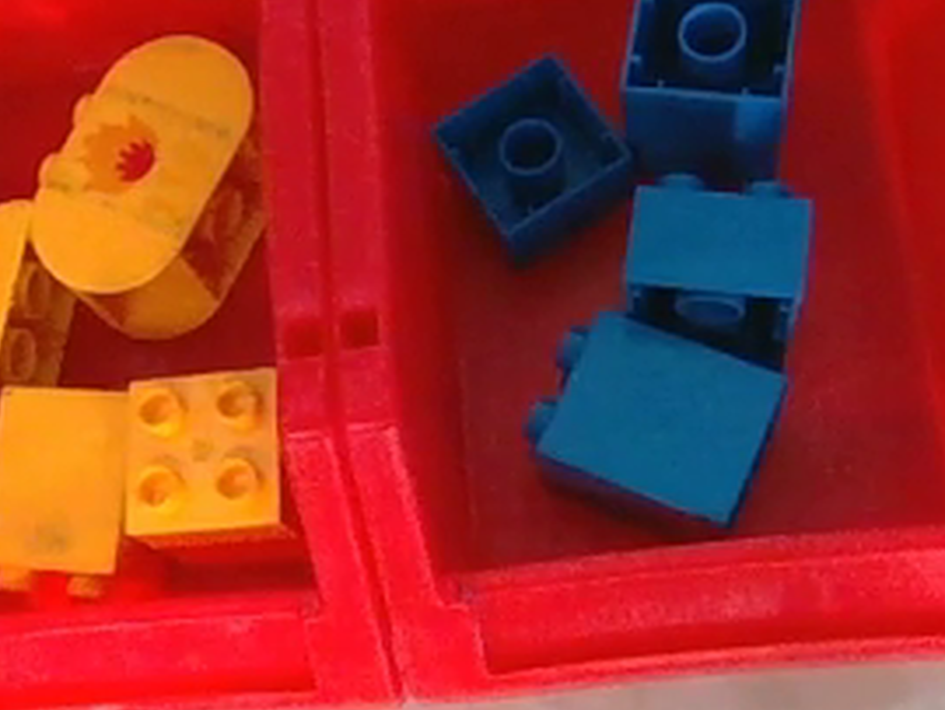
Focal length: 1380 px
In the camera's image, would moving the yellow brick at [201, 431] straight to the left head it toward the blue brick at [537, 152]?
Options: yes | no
no

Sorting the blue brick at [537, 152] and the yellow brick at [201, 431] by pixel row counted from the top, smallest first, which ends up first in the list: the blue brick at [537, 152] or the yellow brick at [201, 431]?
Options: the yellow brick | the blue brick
the blue brick

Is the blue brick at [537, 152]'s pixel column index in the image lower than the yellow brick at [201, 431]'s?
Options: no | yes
no

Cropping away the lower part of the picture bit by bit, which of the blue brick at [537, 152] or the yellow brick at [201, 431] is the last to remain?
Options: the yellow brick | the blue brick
the blue brick

